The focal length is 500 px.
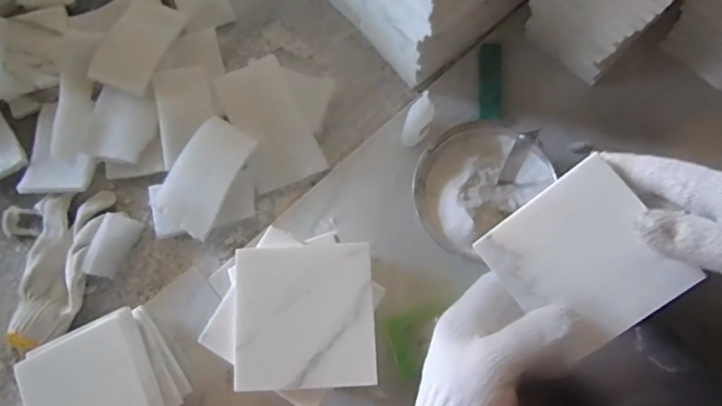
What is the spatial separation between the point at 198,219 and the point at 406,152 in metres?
0.24

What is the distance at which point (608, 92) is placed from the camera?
0.58m

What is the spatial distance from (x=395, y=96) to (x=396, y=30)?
8.5 cm

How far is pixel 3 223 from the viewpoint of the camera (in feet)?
1.82

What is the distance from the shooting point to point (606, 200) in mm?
315

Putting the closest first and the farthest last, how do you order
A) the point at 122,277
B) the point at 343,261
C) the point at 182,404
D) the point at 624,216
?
the point at 624,216
the point at 343,261
the point at 182,404
the point at 122,277

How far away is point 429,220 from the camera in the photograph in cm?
51.0

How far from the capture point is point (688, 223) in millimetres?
284

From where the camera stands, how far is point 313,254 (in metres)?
0.37

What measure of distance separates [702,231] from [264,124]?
1.403ft

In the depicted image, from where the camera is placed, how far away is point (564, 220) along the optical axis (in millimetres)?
322

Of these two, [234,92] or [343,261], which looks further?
[234,92]

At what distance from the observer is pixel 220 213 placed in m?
0.55

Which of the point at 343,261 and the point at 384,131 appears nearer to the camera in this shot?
the point at 343,261

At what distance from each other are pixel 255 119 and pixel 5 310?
0.34 meters

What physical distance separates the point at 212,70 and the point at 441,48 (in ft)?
0.88

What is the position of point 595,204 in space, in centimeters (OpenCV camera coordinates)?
(14.9, 0.1, 31.7)

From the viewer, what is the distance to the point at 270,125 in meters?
0.57

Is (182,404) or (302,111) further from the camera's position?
(302,111)

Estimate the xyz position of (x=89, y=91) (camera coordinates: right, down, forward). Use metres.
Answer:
(-0.318, -0.131, 0.585)

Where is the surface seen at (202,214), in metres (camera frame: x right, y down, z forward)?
(-0.173, 0.012, 0.547)

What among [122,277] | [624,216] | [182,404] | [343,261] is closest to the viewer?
[624,216]

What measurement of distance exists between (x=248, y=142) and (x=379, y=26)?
19.4 centimetres
